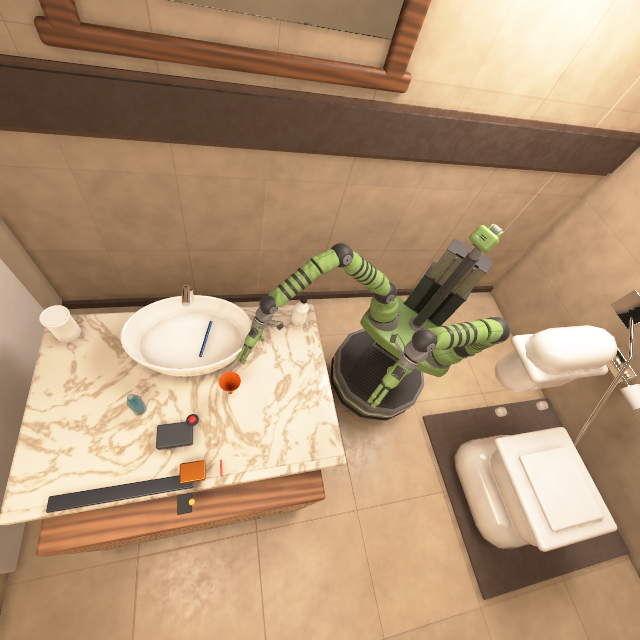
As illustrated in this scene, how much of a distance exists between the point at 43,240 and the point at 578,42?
9.191 feet

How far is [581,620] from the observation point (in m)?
2.020

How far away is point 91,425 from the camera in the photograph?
1308mm

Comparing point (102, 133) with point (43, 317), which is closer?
point (43, 317)

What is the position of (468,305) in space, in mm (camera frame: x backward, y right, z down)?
(-3165, 1362, -133)

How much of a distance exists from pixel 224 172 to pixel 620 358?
2.573m

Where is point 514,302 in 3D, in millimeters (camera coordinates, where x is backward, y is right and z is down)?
(-3042, 1714, -154)

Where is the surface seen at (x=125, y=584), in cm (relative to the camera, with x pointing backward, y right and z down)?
(-170.5, -96.1, 130.6)

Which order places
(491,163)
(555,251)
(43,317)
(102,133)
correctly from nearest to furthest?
(43,317) < (102,133) < (491,163) < (555,251)

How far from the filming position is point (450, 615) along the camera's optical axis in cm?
190.5

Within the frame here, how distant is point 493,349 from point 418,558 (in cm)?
173.3

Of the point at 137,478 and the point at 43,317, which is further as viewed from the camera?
the point at 43,317

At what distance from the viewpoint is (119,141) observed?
152.5 centimetres

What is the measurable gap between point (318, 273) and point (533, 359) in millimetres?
1141

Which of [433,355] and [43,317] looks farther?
[433,355]

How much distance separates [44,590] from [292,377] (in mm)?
1562

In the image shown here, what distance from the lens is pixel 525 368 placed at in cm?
170.7

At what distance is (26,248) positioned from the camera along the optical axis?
75.67 inches

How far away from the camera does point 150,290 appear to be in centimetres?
242.2

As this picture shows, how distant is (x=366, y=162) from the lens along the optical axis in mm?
1852

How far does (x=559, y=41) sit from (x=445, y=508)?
2.523m

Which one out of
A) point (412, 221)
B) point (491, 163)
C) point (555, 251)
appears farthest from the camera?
point (555, 251)

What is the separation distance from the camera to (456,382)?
2.705 m
